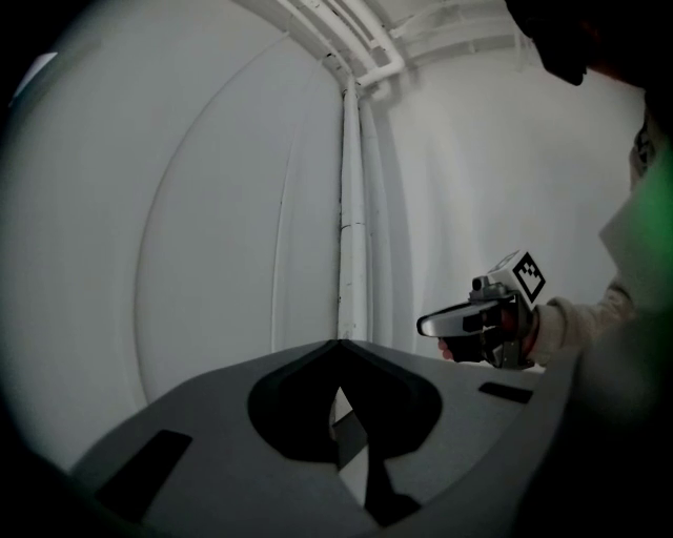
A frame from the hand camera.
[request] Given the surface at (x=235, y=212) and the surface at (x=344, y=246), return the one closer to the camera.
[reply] the surface at (x=235, y=212)
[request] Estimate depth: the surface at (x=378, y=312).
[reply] approximately 0.62 meters
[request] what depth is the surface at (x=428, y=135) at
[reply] approximately 0.87 meters
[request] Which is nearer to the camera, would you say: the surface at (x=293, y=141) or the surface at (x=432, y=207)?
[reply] the surface at (x=293, y=141)
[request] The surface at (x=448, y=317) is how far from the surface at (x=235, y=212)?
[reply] approximately 0.42 meters
